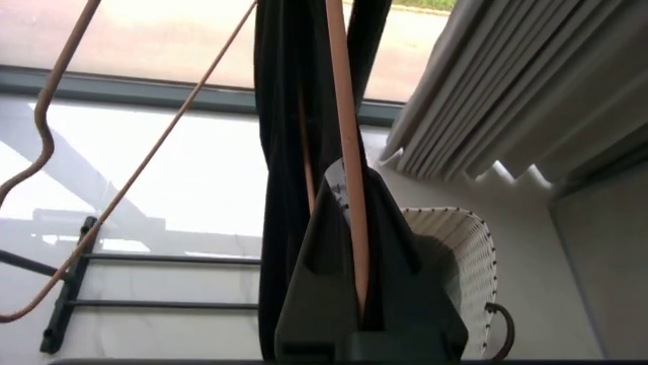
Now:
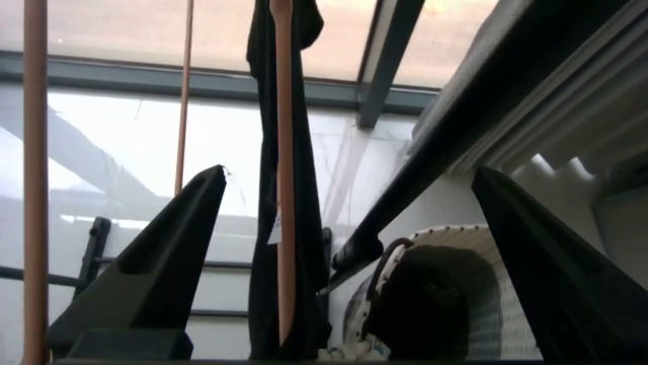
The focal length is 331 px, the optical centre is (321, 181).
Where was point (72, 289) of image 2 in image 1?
[61, 284]
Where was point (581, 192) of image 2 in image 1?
[541, 198]
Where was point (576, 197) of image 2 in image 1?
[533, 199]
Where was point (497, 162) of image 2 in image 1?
[460, 167]
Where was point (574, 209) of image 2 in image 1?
[532, 210]
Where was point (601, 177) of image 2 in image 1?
[558, 185]
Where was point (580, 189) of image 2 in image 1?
[540, 196]
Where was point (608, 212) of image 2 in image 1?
[561, 212]
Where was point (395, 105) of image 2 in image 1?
[367, 117]
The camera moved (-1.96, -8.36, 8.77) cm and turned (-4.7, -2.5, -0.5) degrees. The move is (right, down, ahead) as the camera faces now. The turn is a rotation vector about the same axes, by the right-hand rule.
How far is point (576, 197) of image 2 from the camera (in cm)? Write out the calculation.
Same point in image 1: (533, 199)
Lens distortion: small
Without the rotation = (533, 199) rotated by (4.7, 2.5, 0.5) degrees = (554, 174)
Disparity in y = 174 - 197 = -23 px
Pixels from centre = 174 - 181 = -7 px
Depth = (focal length · move down - pixels from centre · move ahead) / disparity = (331 · (-8.36) - (-7) · 8.77) / (-23) = (-2767.16 - (-61.39)) / (-23) = -2705.77 / (-23) = 117.6 cm
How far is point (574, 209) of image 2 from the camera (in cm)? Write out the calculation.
Same point in image 1: (532, 210)
Lens distortion: small
Without the rotation = (532, 210) rotated by (4.7, 2.5, 0.5) degrees = (552, 185)
Disparity in y = 185 - 209 = -24 px
Pixels from centre = 185 - 181 = 4 px
Depth = (focal length · move down - pixels from centre · move ahead) / disparity = (331 · (-8.36) - 4 · 8.77) / (-24) = (-2767.16 - 35.08) / (-24) = -2802.24 / (-24) = 116.8 cm
